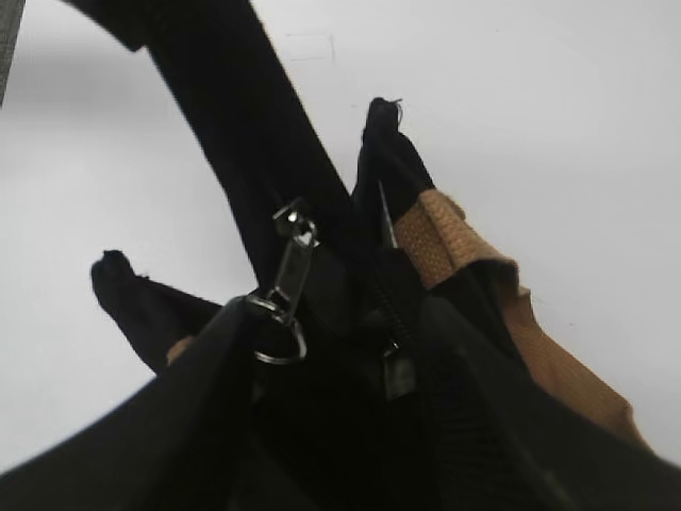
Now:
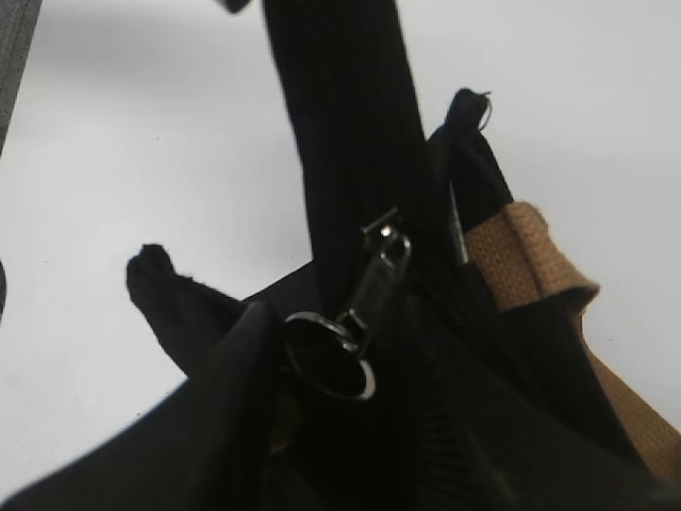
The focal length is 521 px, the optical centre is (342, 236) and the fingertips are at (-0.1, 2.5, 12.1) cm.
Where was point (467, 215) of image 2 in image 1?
[394, 208]
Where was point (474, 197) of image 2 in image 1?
[396, 191]
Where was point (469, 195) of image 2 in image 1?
[393, 190]
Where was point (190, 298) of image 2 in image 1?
[151, 297]
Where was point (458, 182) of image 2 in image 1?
[383, 180]
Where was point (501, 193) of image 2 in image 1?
[418, 185]
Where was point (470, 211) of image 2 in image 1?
[396, 204]
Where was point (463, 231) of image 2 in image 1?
[392, 223]
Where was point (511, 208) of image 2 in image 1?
[423, 196]
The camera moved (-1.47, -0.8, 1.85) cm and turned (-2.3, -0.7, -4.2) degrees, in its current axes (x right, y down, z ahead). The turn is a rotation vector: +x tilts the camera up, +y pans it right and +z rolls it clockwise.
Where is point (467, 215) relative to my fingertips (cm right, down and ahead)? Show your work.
Same point in image 1: (394, 208)
Lens distortion: small
With the camera's turn undone = (394, 208) rotated by (2.3, 0.7, 4.2) degrees = (403, 191)
Disparity in x = 403 - 467 = -64 px
Pixels from centre = 403 - 342 = 61 px
Depth = (focal length * move right - pixels from centre * move ahead) / disparity = (521 * (-1.47) - 61 * 1.85) / (-64) = (-765.87 - 112.85) / (-64) = -878.72 / (-64) = 13.7 cm
Right of the camera = (x - centre x) * depth / focal length = (467 - 342) * 13.7 / 521 = 3.3 cm
Down from the camera = (y - centre y) * depth / focal length = (215 - 236) * 13.7 / 521 = -0.6 cm
From the fingertips = (right, down, depth) - fingertips = (3.3, -0.6, 13.7) - (-0.1, 2.5, 12.1) = (3.4, -3.1, 1.6) cm
Between the fingers? no
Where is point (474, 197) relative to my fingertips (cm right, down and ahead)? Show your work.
Same point in image 1: (396, 191)
Lens distortion: small
With the camera's turn undone = (396, 191) rotated by (2.3, 0.7, 4.2) degrees = (407, 174)
Disparity in x = 407 - 474 = -67 px
Pixels from centre = 407 - 342 = 65 px
Depth = (focal length * move right - pixels from centre * move ahead) / disparity = (521 * (-1.47) - 65 * 1.85) / (-67) = (-765.87 - 120.25) / (-67) = -886.12 / (-67) = 13.2 cm
Right of the camera = (x - centre x) * depth / focal length = (474 - 342) * 13.2 / 521 = 3.3 cm
Down from the camera = (y - centre y) * depth / focal length = (197 - 236) * 13.2 / 521 = -1.0 cm
From the fingertips = (right, down, depth) - fingertips = (3.3, -1.0, 13.2) - (-0.1, 2.5, 12.1) = (3.4, -3.5, 1.1) cm
Between the fingers? no
